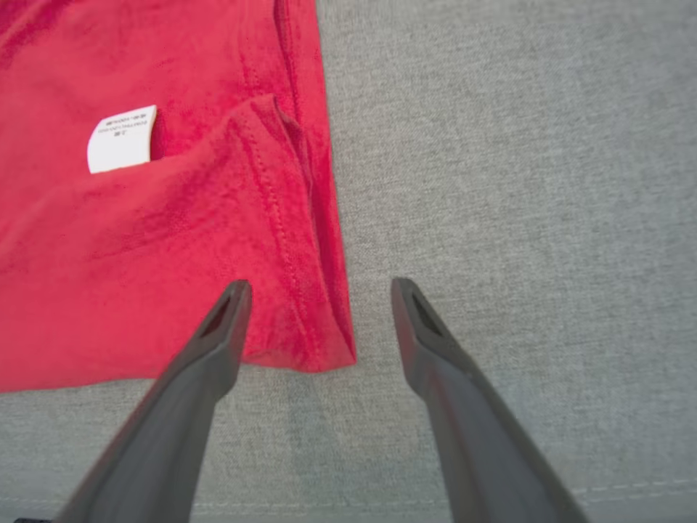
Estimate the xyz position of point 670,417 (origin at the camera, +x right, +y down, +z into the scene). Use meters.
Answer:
(0.099, 0.048, 0.118)

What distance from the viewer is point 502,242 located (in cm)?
12.9

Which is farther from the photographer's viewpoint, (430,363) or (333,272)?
(333,272)

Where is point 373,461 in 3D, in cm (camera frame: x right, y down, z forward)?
(0.9, 7.0, 12.7)

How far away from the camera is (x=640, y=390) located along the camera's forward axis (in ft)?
0.39

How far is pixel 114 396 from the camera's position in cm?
14.0

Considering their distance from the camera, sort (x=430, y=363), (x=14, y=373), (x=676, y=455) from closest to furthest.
(x=430, y=363)
(x=676, y=455)
(x=14, y=373)

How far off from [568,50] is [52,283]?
0.22 m

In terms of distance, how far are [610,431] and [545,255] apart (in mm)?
59

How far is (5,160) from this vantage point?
0.496ft

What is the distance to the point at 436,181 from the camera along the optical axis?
134 millimetres

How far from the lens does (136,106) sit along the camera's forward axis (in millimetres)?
147

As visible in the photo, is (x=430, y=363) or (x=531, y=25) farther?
(x=531, y=25)

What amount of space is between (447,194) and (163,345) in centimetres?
12.1

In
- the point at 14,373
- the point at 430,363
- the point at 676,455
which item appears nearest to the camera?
the point at 430,363

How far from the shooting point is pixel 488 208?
13.0 centimetres

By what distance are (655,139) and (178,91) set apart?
0.587 ft

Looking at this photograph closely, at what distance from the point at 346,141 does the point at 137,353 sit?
11.8cm

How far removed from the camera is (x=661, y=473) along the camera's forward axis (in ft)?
0.38

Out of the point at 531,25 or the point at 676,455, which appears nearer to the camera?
the point at 676,455

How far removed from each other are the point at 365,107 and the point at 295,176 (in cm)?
4.6

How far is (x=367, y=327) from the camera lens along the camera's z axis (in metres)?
0.13

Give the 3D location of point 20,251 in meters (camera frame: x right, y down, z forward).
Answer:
(-0.144, -0.004, 0.139)
